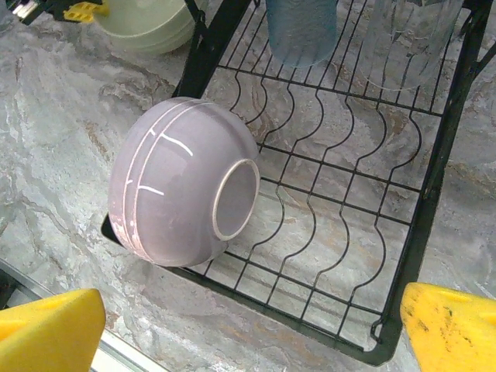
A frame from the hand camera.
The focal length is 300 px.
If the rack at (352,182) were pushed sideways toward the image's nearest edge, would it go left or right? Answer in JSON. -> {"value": "right"}
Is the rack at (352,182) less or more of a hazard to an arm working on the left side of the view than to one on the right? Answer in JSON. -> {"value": "less"}
